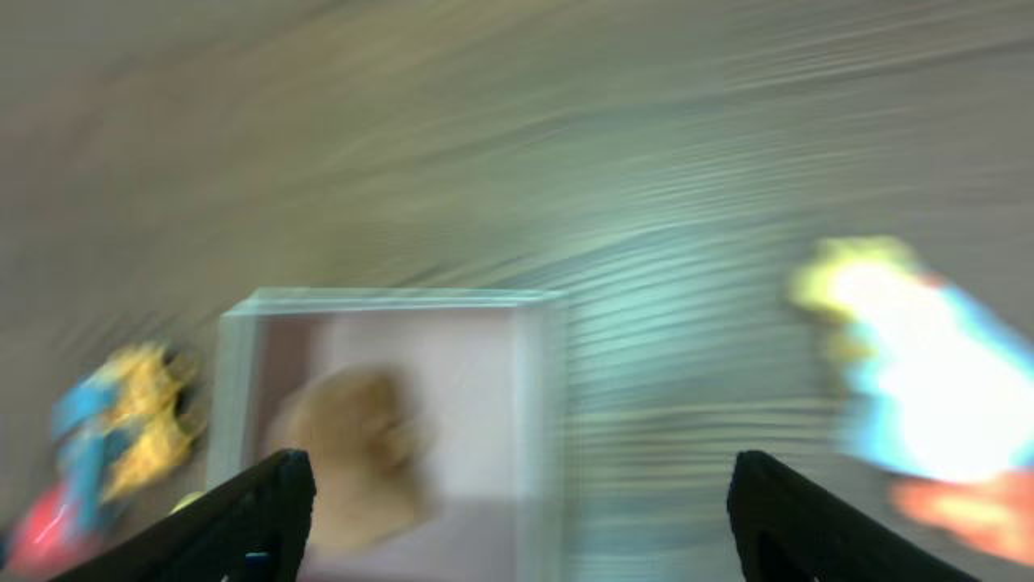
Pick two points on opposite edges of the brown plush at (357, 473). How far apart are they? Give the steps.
Actual size ≈ 10.5 cm
Edges: (319, 380), (384, 537)
Apparent size = √((384 - 319)² + (537 - 380)²) = 170 px
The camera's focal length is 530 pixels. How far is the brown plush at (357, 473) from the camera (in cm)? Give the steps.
Depth = focal length · actual size / apparent size = 530 · 10.5 / 170 = 32.7 cm
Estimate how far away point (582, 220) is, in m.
0.375
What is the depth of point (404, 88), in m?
0.422
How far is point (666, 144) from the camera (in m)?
0.370
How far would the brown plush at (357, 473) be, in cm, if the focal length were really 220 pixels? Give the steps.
Depth = focal length · actual size / apparent size = 220 · 10.5 / 170 = 13.6 cm
